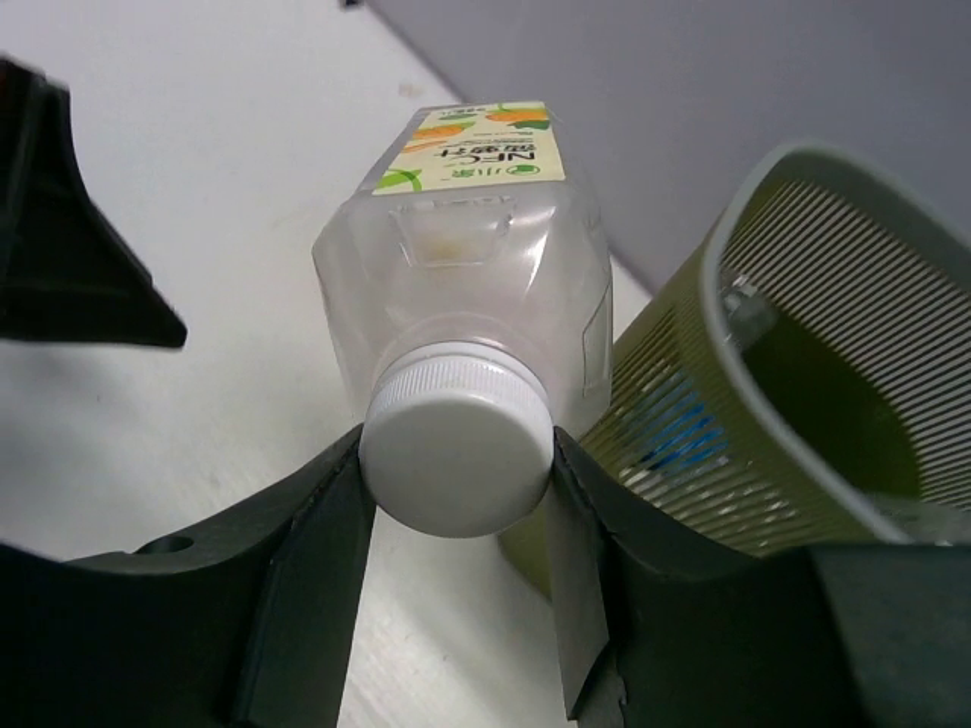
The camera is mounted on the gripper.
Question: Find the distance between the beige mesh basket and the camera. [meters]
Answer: 0.45 meters

